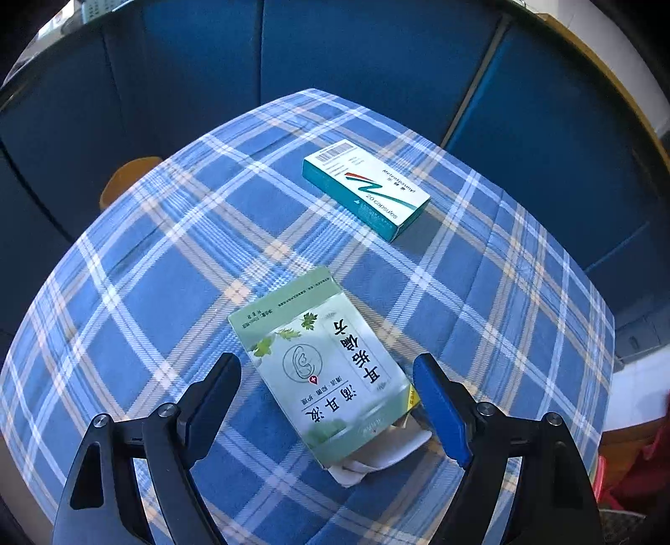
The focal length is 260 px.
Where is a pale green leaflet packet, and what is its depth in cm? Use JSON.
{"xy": [336, 383], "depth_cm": 10.9}
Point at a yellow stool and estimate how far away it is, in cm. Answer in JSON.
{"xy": [136, 169], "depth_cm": 61.9}
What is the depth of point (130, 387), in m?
0.112
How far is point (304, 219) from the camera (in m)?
0.177
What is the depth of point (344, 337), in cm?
11.8
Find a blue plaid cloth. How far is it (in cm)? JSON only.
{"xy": [475, 286], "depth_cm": 17.4}
